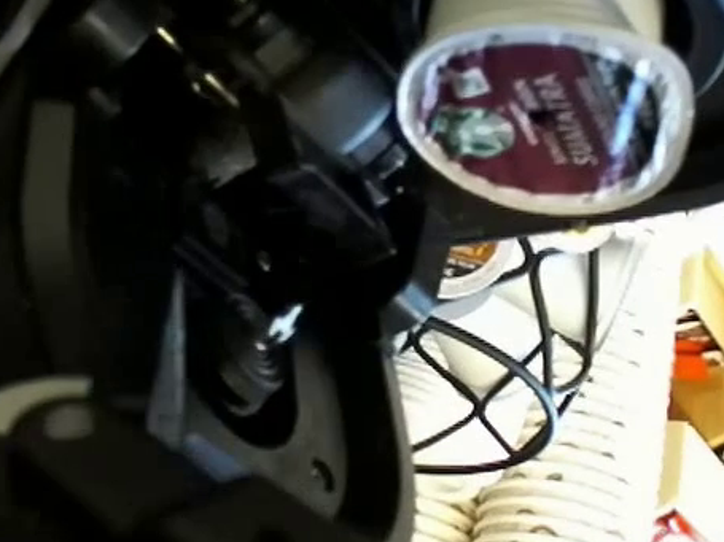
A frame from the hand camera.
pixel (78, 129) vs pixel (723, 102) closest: Pixel (78, 129)
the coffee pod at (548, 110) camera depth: 8 inches
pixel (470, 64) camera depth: 7 inches
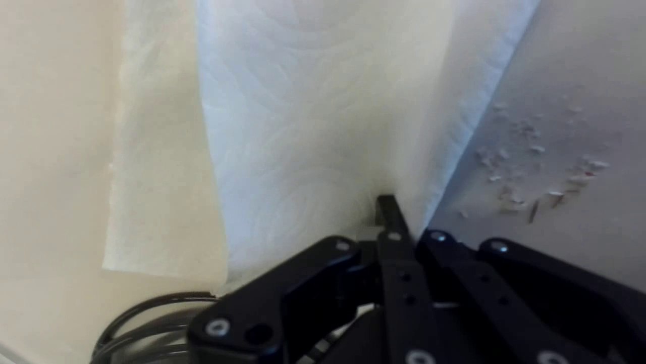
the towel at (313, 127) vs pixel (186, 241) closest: The towel at (313, 127)
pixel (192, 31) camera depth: 5 inches
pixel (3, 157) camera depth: 6 inches
